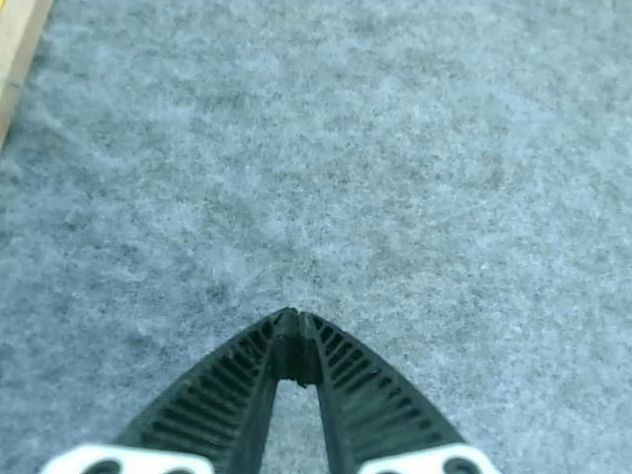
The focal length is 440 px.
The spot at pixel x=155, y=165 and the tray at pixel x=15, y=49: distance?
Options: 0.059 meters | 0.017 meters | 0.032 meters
0.059 meters
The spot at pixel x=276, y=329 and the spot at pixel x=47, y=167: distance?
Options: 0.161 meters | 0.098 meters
0.098 meters
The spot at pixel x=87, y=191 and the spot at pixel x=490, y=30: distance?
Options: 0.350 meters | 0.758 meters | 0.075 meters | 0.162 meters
0.162 meters
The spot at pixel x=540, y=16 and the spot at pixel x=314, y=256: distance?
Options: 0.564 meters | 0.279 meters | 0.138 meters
0.138 meters
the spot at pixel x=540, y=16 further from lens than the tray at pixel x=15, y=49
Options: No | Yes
Yes
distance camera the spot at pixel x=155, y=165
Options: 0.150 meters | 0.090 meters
0.150 meters
